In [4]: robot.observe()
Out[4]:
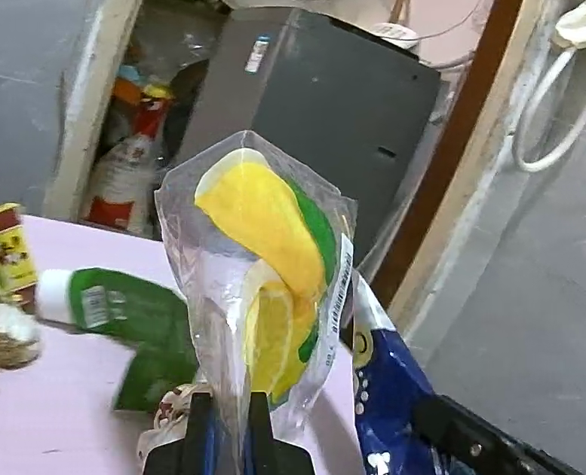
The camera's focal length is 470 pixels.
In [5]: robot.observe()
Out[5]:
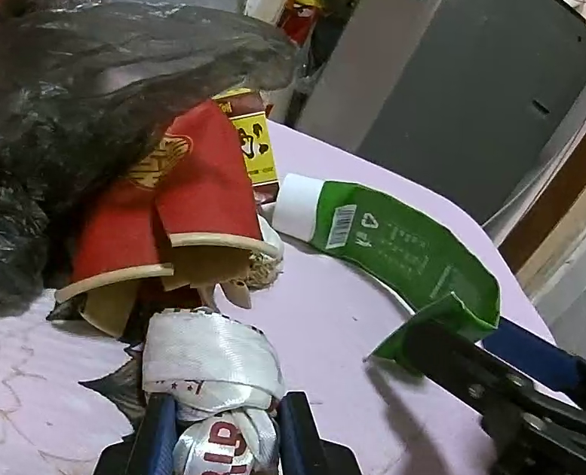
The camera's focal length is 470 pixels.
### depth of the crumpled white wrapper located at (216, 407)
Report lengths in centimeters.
roughly 10.4 centimetres

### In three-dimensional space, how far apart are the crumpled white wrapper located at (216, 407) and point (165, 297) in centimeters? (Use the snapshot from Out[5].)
roughly 5.4 centimetres

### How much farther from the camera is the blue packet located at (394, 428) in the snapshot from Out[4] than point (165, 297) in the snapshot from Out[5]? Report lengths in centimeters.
4.6 centimetres

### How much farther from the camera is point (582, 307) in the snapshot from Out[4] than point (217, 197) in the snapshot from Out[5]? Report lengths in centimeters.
58.4 centimetres

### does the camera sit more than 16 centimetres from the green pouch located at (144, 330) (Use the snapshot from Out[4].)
yes

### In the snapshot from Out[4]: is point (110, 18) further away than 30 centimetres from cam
yes

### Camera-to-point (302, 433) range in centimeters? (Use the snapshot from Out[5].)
roughly 9.4 centimetres

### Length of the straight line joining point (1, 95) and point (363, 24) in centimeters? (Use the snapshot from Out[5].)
roughly 128.5 centimetres

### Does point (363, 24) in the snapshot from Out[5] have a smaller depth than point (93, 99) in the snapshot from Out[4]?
no

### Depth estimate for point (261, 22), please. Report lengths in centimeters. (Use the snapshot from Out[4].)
roughly 110.3 centimetres

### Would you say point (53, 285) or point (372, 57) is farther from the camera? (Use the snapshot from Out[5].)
point (372, 57)

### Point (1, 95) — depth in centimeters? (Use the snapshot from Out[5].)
roughly 9.5 centimetres

